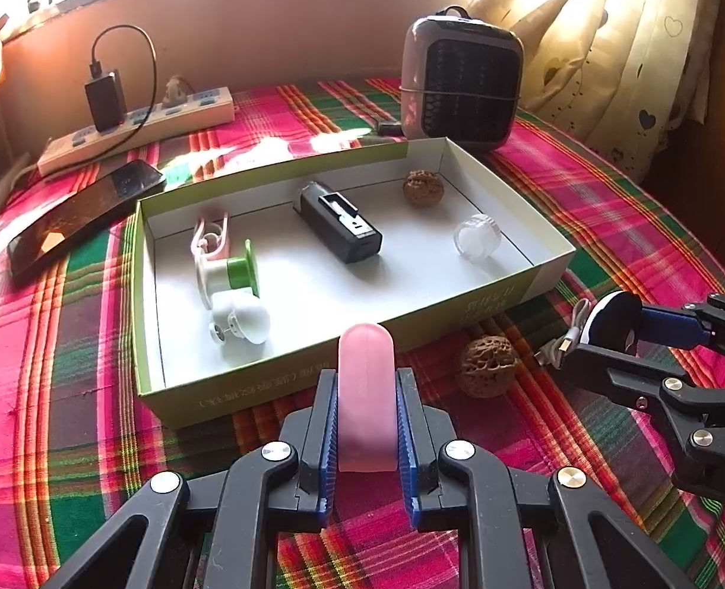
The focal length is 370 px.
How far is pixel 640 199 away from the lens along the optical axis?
33.0 cm

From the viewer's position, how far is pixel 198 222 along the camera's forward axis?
21.4 centimetres

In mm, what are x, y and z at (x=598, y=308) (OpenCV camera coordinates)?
(95, 6, 126)

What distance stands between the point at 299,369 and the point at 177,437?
0.227 feet

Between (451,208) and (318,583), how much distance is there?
0.828ft

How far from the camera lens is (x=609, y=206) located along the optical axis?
1.003 ft

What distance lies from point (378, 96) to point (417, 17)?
0.635 ft

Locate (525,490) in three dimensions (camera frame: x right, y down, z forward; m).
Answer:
(0.036, 0.044, 0.067)

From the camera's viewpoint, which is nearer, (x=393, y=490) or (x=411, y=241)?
(x=393, y=490)

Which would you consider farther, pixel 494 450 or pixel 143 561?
pixel 494 450

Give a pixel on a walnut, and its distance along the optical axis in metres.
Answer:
(487, 364), 0.154 metres

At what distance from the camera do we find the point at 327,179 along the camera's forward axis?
0.845 ft

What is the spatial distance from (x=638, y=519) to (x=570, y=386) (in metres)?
0.09

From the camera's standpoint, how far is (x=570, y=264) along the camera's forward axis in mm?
239

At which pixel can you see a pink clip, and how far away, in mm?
(366,394), 106 mm

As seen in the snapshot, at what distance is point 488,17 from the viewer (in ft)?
1.43

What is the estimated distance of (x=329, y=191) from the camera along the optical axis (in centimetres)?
23.5

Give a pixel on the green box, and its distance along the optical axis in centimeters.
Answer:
(270, 388), 15.0 centimeters

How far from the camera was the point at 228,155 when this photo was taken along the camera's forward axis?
306mm

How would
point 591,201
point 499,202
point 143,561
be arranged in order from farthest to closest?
point 591,201 > point 499,202 > point 143,561
